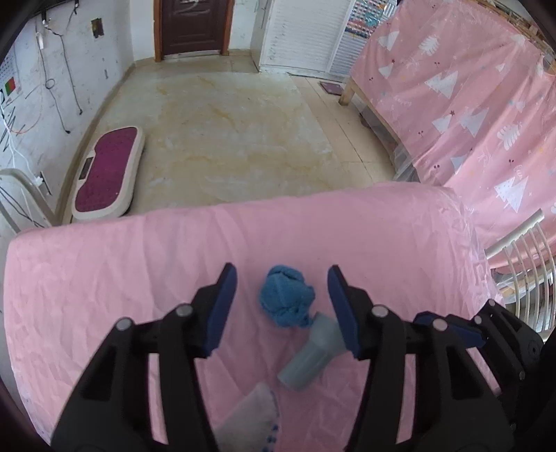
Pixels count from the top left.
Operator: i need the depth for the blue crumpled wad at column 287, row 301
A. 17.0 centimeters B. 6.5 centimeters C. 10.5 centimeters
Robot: C.
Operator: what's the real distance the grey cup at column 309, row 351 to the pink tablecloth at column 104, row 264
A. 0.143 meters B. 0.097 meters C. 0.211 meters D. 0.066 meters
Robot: A.
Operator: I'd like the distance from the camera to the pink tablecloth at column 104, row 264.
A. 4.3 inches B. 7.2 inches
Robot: A.
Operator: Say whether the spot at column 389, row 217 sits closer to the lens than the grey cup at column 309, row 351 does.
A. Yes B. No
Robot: B.
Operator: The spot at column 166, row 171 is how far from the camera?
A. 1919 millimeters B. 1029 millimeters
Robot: B.
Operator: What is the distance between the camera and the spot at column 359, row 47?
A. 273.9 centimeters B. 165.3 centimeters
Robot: B.
